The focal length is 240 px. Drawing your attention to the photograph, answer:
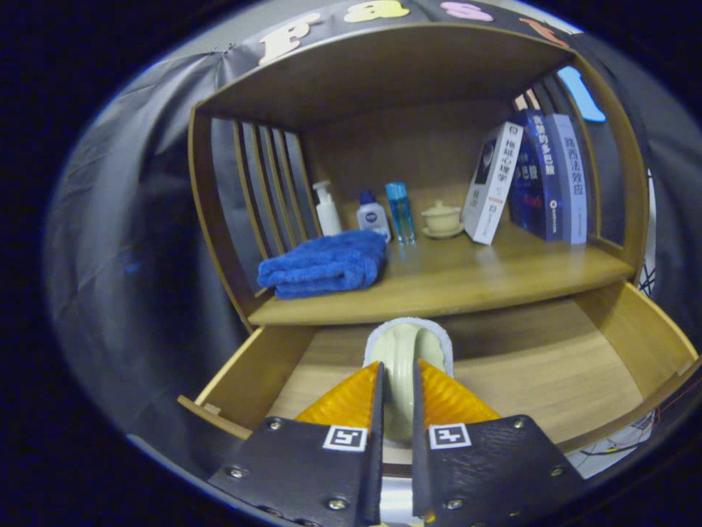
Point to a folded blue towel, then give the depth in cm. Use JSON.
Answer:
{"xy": [325, 263], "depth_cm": 31.3}

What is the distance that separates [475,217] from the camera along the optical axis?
38.5 cm

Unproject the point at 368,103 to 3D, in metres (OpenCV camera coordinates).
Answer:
(0.014, -0.411, 0.423)

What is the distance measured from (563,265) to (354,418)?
31.8cm

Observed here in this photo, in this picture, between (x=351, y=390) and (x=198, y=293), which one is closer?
(x=351, y=390)

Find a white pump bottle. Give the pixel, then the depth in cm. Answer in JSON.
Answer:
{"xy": [326, 208], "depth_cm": 51.4}

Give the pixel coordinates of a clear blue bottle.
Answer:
(401,212)

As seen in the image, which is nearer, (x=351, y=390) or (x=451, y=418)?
(x=451, y=418)

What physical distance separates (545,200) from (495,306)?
243mm

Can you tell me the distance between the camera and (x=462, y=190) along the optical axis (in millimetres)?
488

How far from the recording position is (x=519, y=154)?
12.34 inches

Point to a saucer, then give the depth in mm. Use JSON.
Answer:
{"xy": [443, 235], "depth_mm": 434}

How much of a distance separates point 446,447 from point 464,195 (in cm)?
56.1

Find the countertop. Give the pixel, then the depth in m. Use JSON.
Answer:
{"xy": [469, 278], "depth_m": 0.268}

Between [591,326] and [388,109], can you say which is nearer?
[591,326]

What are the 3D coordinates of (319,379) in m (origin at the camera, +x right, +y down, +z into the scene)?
(-0.055, 0.197, 0.322)

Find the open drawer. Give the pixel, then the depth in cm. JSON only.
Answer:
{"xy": [556, 365], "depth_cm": 19.4}

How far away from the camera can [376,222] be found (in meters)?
0.501

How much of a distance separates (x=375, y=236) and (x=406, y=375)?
29.7 cm

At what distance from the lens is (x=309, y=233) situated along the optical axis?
0.538 meters

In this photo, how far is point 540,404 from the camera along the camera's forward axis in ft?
0.513

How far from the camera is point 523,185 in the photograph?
1.117ft

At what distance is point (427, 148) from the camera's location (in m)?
0.474
